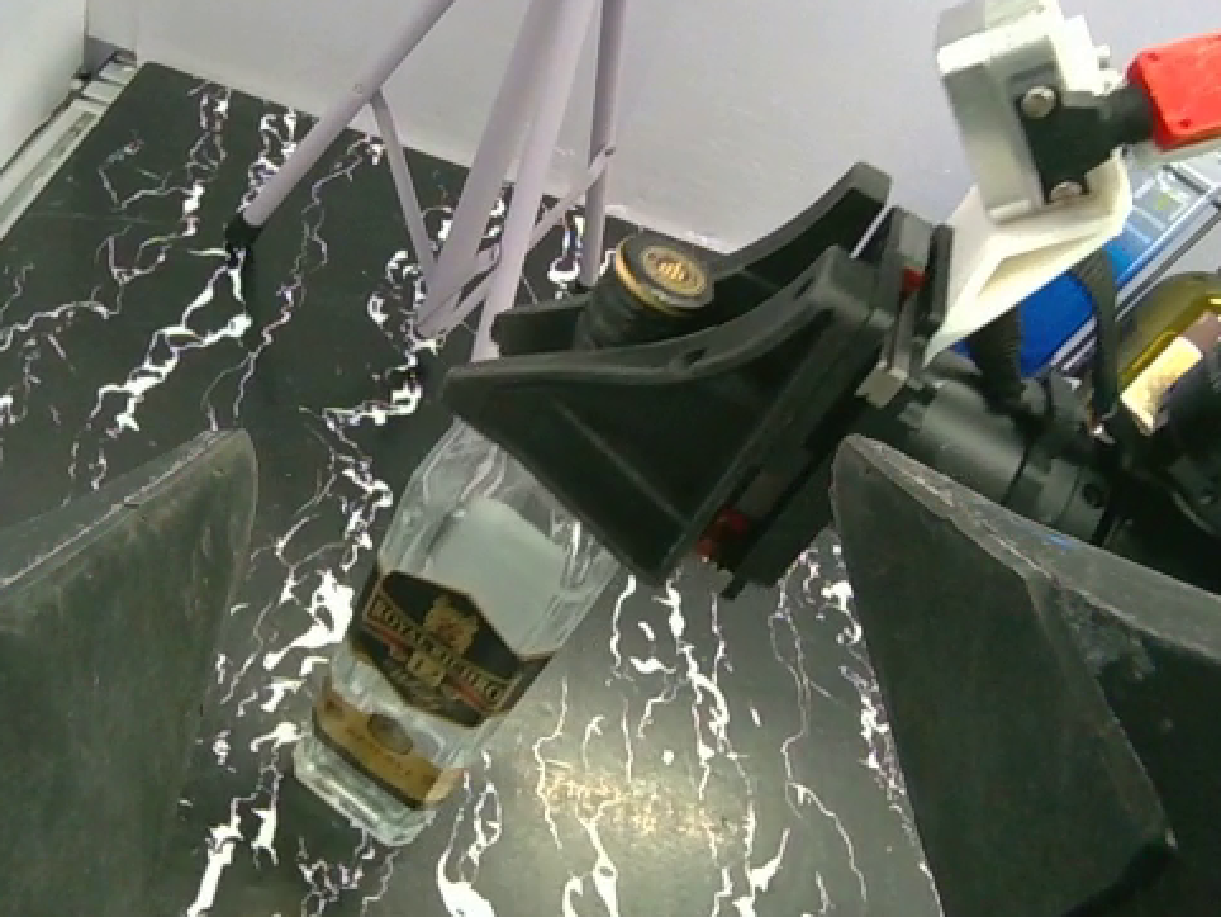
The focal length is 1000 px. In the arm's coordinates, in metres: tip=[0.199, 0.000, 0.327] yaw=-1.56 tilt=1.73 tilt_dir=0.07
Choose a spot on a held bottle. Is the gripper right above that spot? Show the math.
Held bottle: pixel (444, 642)
Spot straight below the gripper: below the picture
Gap right in the picture ≈ 0.026 m
Gap up in the picture ≈ 0.071 m
Picture right, in the arm's axes = (cos(yaw), sin(yaw)) = (cos(-1.56), sin(-1.56)) = (0.011, -1.000)
Picture up, in the arm's axes = (-sin(yaw), cos(yaw)) = (1.000, 0.011)
Move = gap right × picture right + gap up × picture up = 0.026 × (0.011, -1.000) + 0.071 × (1.000, 0.011) = (0.071, -0.025) m
New position = tip + move = (0.199, 0.000) + (0.071, -0.025) = (0.270, -0.025) m
Distance to move = √(0.071² + (-0.025)²) = 0.075 m
Lined up (within 0.02 m)? 0.075 ≥ 0.02, so no
